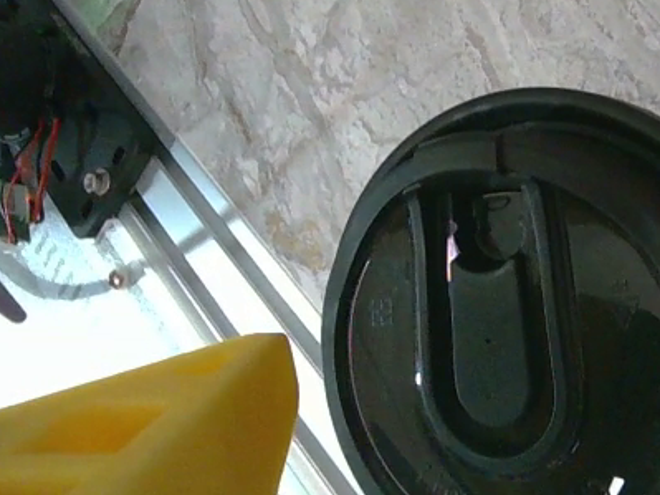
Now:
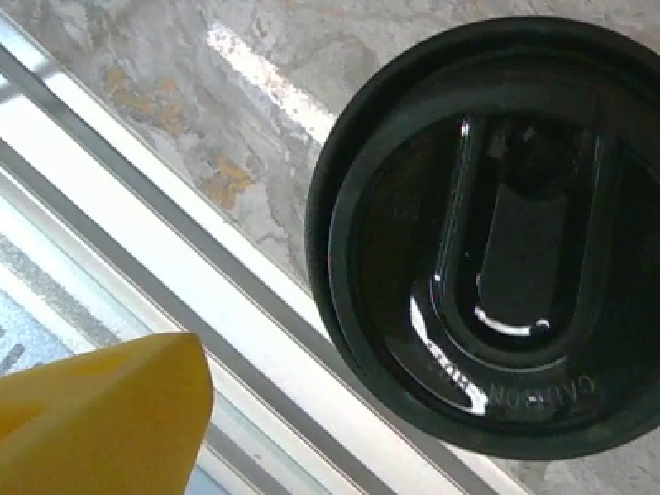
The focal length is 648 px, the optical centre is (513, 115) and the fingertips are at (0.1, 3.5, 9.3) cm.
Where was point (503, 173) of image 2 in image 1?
[457, 253]
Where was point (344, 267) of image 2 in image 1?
[336, 389]
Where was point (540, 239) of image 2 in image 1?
[499, 316]
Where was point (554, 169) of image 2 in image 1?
[514, 241]
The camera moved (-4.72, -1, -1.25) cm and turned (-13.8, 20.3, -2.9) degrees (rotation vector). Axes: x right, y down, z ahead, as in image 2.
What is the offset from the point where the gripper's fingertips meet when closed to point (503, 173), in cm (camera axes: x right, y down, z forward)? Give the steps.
Same point in image 1: (457, 253)
Lens distortion: small
Without the rotation = (457, 253) rotated by (13.8, -20.3, 2.9) degrees = (207, 90)
Shift in x = 207 - 503 = -296 px
Pixels from centre = 207 - 513 = -306 px
Depth = (focal length * move right - pixels from centre * move ahead) / shift = (648 * (-4.72) - (-306) * (-1.25)) / (-296) = (-3058.56 - 382.5) / (-296) = -3441.06 / (-296) = 11.6 cm
Right of the camera = (x - centre x) * depth / focal length = (503 - 513) * 11.6 / 648 = -0.2 cm
Down from the camera = (y - centre y) * depth / focal length = (173 - 115) * 11.6 / 648 = 1.0 cm
From the fingertips = (right, down, depth) - fingertips = (-0.2, 1.0, 11.6) - (0.1, 3.5, 9.3) = (-0.3, -2.5, 2.3) cm
Would closing now pinch that exact spot? no
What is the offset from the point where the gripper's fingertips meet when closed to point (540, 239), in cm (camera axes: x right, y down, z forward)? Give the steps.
Same point in image 1: (499, 316)
Lens distortion: small
Without the rotation = (499, 316) rotated by (13.8, -20.3, 2.9) degrees = (256, 154)
Shift in x = 256 - 540 = -284 px
Pixels from centre = 256 - 513 = -257 px
Depth = (focal length * move right - pixels from centre * move ahead) / shift = (648 * (-4.72) - (-257) * (-1.25)) / (-284) = (-3058.56 - 321.25) / (-284) = -3379.81 / (-284) = 11.9 cm
Right of the camera = (x - centre x) * depth / focal length = (540 - 513) * 11.9 / 648 = 0.5 cm
Down from the camera = (y - centre y) * depth / focal length = (239 - 115) * 11.9 / 648 = 2.3 cm
From the fingertips = (right, down, depth) - fingertips = (0.5, 2.3, 11.9) - (0.1, 3.5, 9.3) = (0.4, -1.2, 2.6) cm
Would closing now pinch that exact spot? no
